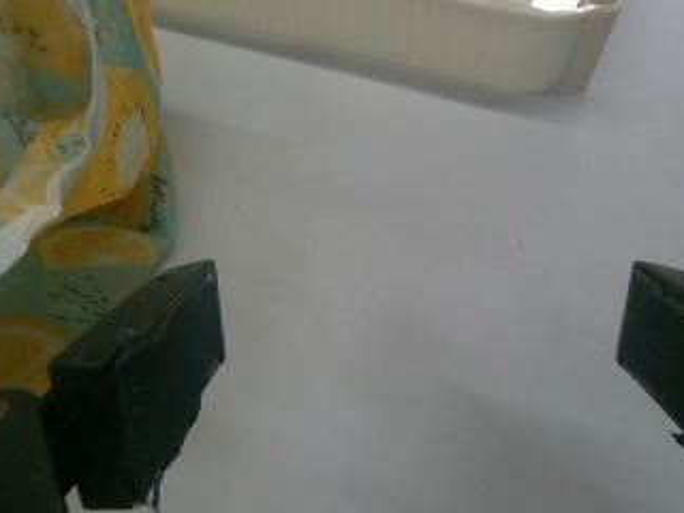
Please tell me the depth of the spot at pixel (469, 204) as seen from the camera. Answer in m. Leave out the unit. 0.173
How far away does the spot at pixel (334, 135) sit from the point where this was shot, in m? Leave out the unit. 0.198
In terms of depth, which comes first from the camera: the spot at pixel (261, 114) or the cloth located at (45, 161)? cloth located at (45, 161)
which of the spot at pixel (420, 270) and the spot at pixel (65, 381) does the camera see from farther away spot at pixel (420, 270)
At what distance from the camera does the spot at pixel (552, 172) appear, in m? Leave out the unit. 0.179
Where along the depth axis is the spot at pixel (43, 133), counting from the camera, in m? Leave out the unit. 0.132
